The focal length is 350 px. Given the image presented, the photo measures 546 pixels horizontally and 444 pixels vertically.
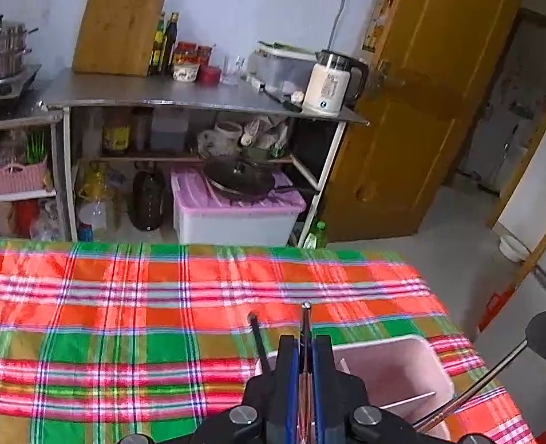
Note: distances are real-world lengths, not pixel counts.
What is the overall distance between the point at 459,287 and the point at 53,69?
235.6 centimetres

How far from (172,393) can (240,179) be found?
3.706ft

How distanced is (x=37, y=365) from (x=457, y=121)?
202.9 cm

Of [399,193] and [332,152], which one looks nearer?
[332,152]

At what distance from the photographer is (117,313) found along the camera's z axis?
0.382 metres

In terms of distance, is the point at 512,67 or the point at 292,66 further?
the point at 512,67

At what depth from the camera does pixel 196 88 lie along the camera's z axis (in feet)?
4.029

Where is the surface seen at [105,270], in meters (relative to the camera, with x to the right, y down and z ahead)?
(-0.230, 0.061, 0.440)

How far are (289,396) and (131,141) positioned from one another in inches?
57.90

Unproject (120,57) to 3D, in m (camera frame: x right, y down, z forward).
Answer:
(-0.615, -0.661, 1.199)

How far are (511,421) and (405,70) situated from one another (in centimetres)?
143.4

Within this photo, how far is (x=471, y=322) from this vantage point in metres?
1.595

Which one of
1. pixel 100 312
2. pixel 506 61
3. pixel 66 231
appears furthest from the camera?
pixel 506 61

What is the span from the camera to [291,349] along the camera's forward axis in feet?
0.351

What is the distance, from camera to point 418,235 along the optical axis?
2.219 meters

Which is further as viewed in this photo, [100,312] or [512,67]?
[512,67]

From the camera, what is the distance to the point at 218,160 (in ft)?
4.737

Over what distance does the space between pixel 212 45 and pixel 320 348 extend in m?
1.534

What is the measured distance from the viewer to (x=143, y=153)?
4.597 ft

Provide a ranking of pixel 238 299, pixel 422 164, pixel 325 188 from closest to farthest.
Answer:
pixel 238 299 < pixel 325 188 < pixel 422 164

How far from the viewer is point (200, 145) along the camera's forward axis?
1492 millimetres

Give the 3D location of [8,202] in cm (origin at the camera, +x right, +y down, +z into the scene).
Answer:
(-109.3, -10.8, 114.9)

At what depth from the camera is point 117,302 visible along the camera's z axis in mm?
398
